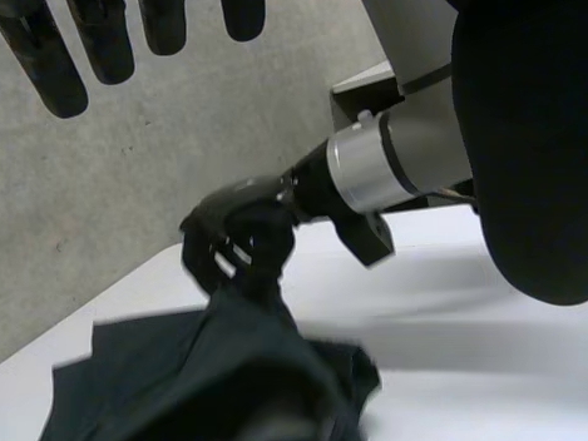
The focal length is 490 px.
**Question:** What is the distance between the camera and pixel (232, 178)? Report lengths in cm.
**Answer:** 120.5

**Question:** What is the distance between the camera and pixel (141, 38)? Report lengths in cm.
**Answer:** 97.9

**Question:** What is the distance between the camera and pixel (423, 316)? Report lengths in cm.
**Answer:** 47.2

